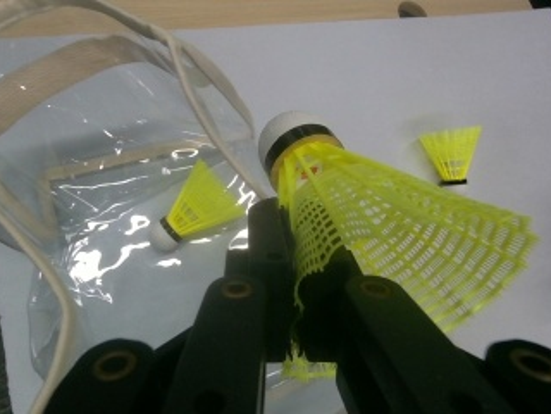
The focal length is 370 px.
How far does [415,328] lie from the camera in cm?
6.3

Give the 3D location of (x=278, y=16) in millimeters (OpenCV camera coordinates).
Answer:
(2, -230, 450)

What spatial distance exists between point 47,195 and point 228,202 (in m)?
0.16

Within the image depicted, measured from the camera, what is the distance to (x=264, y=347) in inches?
2.42

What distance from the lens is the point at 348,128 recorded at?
1.415 ft

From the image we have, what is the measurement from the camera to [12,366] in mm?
271

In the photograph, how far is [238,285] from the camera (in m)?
0.07

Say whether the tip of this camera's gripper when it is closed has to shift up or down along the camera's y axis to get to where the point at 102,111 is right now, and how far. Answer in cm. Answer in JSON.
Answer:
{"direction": "up", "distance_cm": 9.7}

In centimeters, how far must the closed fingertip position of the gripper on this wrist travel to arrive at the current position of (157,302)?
24.0

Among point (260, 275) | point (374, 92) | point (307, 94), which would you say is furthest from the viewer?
point (374, 92)

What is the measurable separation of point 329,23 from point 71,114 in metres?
0.32

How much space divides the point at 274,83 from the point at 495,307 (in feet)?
1.15

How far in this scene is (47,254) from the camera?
11.57 inches

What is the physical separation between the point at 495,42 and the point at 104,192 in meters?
0.57

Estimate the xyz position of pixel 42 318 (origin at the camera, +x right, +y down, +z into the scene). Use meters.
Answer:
(-0.188, 0.090, 0.285)

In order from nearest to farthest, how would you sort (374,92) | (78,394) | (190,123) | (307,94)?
(78,394) → (190,123) → (307,94) → (374,92)

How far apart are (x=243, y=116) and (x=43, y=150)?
17.9 cm

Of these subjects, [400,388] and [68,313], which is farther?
[68,313]

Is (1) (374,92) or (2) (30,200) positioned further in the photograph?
(1) (374,92)

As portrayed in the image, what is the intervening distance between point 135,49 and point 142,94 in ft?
0.39

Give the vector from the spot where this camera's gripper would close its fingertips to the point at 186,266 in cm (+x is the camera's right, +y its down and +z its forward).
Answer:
(-8.2, 4.7, 21.7)

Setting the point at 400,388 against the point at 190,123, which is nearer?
the point at 400,388

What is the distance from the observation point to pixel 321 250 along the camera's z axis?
8.6cm

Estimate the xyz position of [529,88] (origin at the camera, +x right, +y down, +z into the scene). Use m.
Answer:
(0.360, -0.168, 0.556)

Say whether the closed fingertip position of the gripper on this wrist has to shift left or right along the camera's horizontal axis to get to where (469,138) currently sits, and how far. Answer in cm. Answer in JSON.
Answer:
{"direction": "right", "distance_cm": 20.6}

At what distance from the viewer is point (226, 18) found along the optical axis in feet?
1.37

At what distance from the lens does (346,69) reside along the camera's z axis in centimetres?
45.2
